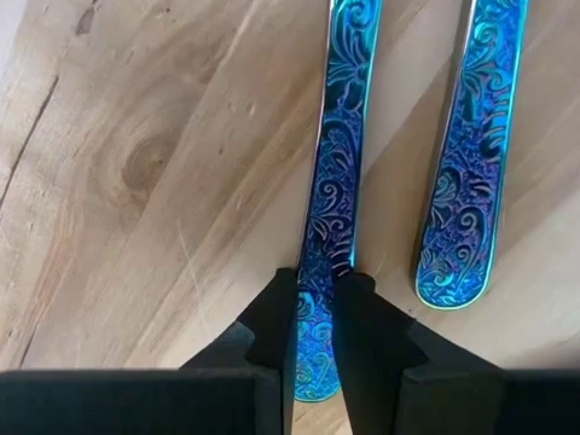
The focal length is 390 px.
Q: depth from camera for point column 88, row 151
A: 9.8 cm.
Q: Can you tell if point column 447, row 274 is more than 4.2 cm away from the camera? Yes or no?
A: Yes.
Q: Camera-to-point column 244, row 203 range?
A: 10.1 cm.
